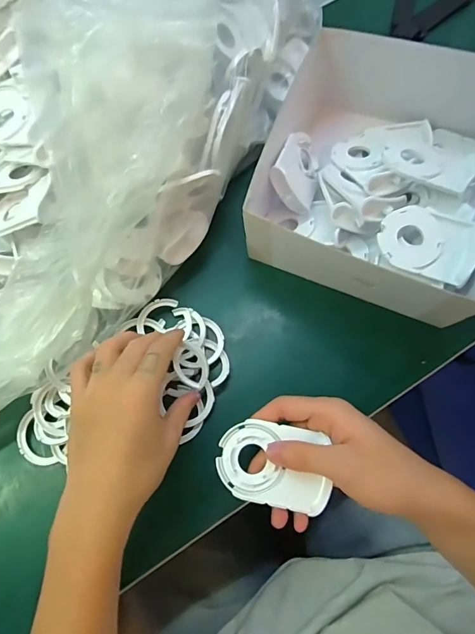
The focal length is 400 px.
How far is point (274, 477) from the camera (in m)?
0.289
